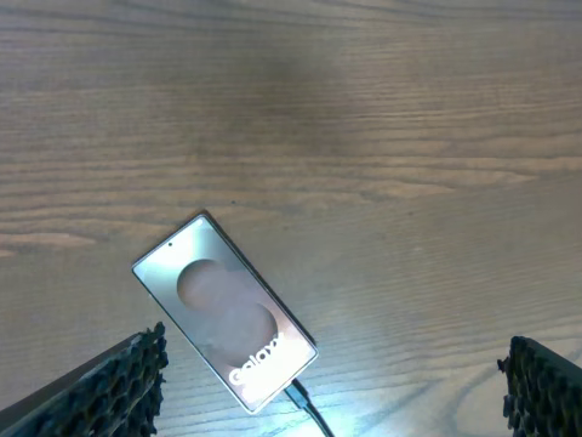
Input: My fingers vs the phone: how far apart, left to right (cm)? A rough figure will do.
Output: 11 centimetres left
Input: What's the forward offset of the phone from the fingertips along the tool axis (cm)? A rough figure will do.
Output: 21 centimetres
